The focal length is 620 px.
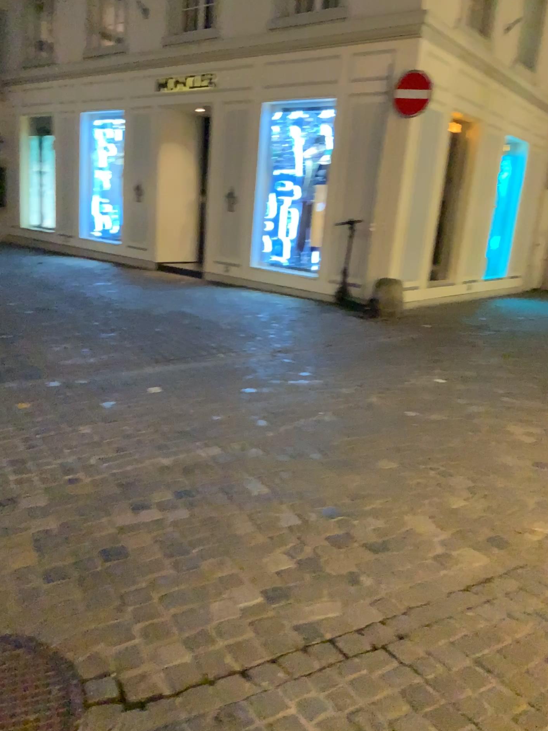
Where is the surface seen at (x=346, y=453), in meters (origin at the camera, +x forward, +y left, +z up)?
(3.50, -0.41, -0.50)

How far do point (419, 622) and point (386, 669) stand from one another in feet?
0.92

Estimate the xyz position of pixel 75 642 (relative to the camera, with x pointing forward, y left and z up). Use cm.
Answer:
(192, 61, -86)

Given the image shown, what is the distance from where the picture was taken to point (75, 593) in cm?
213

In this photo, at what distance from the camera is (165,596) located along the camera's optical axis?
7.07 ft

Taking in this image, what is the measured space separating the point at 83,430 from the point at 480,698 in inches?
97.6

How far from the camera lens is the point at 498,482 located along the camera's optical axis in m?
3.29

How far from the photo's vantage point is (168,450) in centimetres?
334

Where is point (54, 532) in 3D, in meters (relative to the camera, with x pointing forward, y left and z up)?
(2.47, 0.87, -0.66)

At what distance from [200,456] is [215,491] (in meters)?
0.41

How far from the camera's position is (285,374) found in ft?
16.3

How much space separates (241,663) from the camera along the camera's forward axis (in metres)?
1.90

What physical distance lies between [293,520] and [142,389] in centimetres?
197

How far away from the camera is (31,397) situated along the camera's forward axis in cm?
401

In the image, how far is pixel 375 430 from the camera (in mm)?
3892

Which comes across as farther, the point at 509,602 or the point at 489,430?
the point at 489,430

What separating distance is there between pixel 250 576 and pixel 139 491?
787mm

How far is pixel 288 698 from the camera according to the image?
1753mm

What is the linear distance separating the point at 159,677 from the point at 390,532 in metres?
1.23
